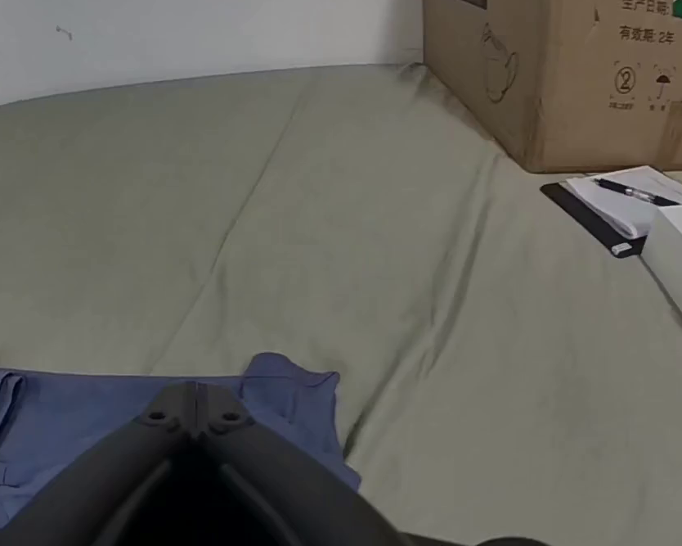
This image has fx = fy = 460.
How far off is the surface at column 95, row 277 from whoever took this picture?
about 44.1 cm

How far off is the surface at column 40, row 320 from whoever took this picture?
about 38.4 cm

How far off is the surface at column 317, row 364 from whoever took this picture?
about 37.9 cm

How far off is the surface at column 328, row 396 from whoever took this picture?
about 34.9 cm

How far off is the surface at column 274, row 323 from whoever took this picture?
about 41.0 cm

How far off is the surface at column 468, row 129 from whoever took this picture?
about 77.0 cm

